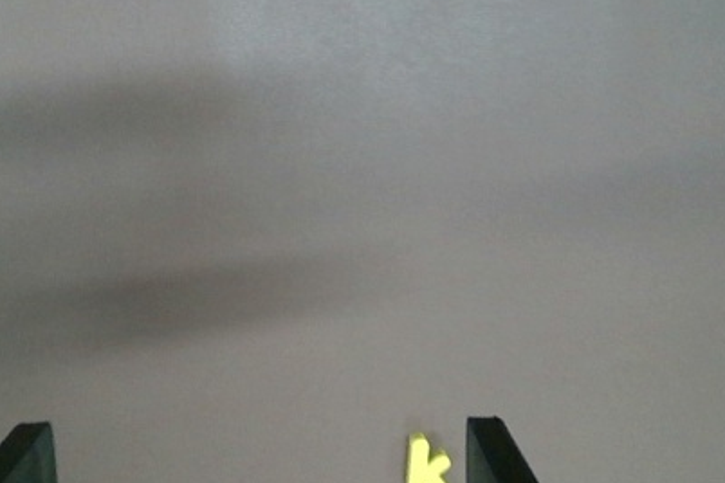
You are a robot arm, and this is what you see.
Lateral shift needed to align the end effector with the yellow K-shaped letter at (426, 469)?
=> Right by 7 centimetres.
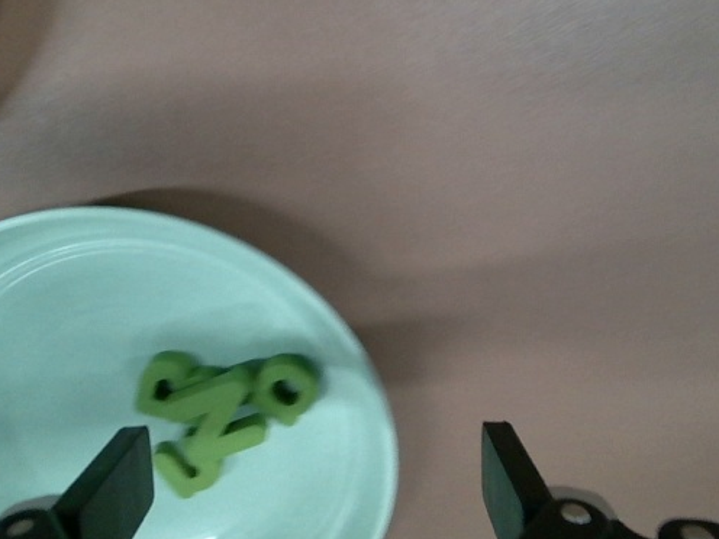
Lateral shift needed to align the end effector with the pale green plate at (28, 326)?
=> Left by 11 centimetres.
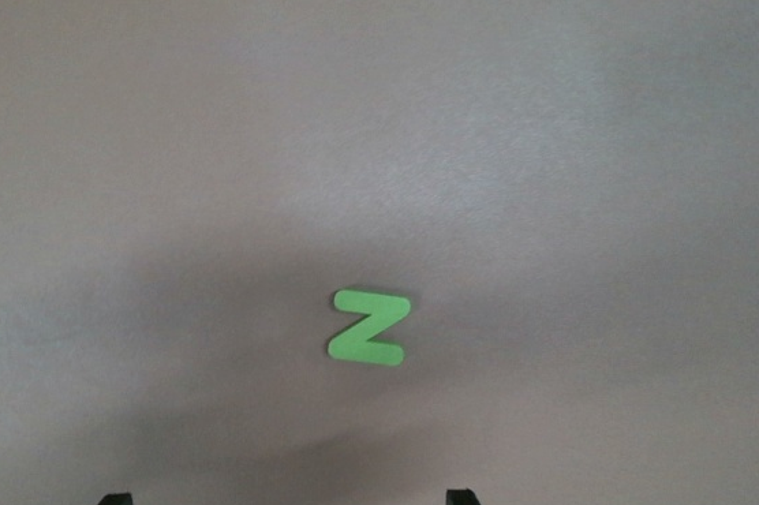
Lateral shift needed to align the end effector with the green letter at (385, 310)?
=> Right by 4 centimetres.
